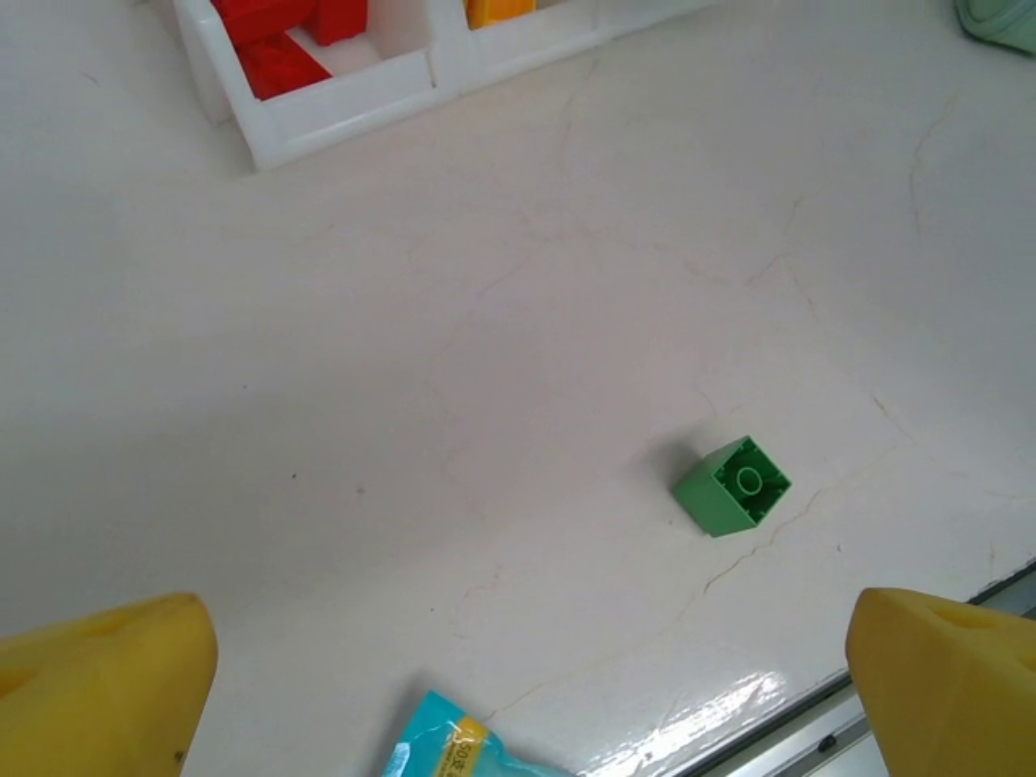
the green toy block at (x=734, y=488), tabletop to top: 1.7in.
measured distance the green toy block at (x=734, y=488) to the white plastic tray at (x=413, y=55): 10.4in.
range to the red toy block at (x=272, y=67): 12.9in.
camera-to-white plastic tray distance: 12.6in.
